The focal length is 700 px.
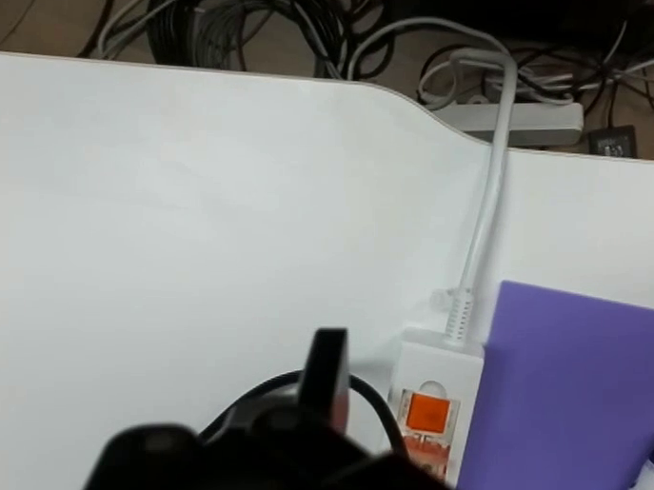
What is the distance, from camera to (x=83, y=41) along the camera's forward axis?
4.402ft

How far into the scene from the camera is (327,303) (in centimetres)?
42.3

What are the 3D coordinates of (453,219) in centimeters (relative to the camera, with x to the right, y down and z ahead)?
(7.4, -1.5, 40.4)

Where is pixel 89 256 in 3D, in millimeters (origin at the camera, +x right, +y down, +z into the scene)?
(-143, 8, 449)

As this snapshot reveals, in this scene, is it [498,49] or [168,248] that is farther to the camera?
[498,49]

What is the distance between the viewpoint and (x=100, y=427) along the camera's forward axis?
0.460 meters

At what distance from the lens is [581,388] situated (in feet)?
1.308

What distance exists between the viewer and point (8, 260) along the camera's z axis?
1.507 ft

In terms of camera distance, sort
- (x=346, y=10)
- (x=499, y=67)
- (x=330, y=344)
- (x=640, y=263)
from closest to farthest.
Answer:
(x=330, y=344)
(x=640, y=263)
(x=499, y=67)
(x=346, y=10)

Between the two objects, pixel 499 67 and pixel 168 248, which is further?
pixel 499 67

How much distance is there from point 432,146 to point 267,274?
125 millimetres

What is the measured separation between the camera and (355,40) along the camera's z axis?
1.164 m

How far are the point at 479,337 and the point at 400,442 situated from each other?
0.079m

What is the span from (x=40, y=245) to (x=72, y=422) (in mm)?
115

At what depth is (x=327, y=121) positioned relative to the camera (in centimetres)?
41.3

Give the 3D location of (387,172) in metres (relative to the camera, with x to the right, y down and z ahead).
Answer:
(0.036, -0.042, 0.409)

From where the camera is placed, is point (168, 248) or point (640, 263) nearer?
point (640, 263)

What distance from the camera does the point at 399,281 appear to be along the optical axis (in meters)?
0.413

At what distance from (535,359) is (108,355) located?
26.5 cm

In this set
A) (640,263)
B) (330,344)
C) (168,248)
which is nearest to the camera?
(330,344)

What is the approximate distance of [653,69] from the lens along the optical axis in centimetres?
107.9

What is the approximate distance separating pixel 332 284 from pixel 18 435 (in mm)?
229

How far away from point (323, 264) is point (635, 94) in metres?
0.873
